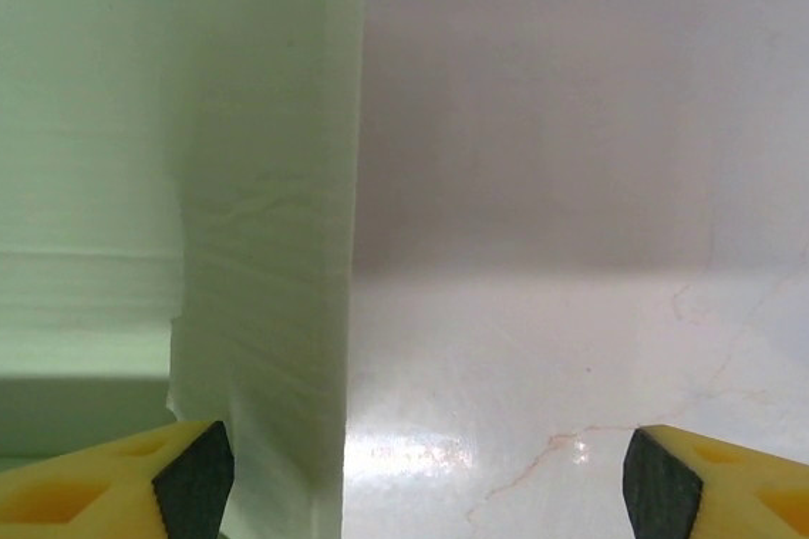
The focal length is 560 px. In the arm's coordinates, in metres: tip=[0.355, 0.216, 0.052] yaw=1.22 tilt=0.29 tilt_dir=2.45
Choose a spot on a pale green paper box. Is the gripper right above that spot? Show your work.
Pale green paper box: pixel (137, 107)
Spot straight below the gripper: (413, 369)
Gap right in the image ≈ -0.055 m
Gap up in the image ≈ 0.058 m
Image right, in the arm's axes = (cos(yaw), sin(yaw)) = (cos(1.22), sin(1.22)) = (0.344, 0.939)
Image up, in the arm's axes = (-sin(yaw), cos(yaw)) = (-0.939, 0.344)
Move = gap right × image right + gap up × image up = -0.055 × (0.344, 0.939) + 0.058 × (-0.939, 0.344) = (-0.073, -0.032) m
Goal = tip + move = (0.355, 0.216) + (-0.073, -0.032) = (0.282, 0.184) m
Distance to move = √((-0.073)² + (-0.032)²) = 0.080 m
Lined up (within 0.02 m)? 0.080 ≥ 0.02, so no
